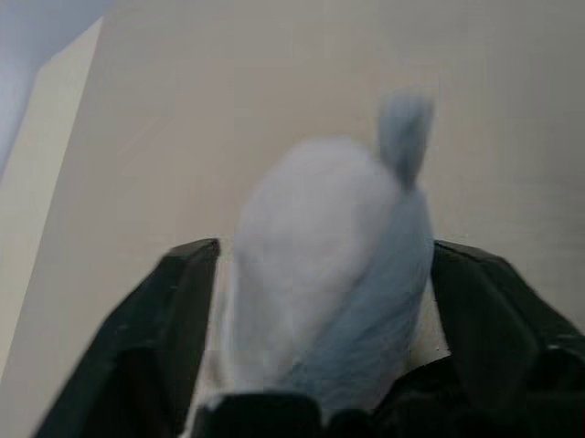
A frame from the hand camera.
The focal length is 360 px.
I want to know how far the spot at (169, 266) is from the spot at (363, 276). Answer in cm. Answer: 4.3 cm
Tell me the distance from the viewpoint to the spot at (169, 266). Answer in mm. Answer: 76 mm
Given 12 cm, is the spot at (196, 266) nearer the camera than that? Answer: yes
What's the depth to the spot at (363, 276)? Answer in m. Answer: 0.082 m
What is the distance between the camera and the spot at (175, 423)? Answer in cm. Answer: 6.7 cm
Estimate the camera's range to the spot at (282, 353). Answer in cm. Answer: 8.2 cm
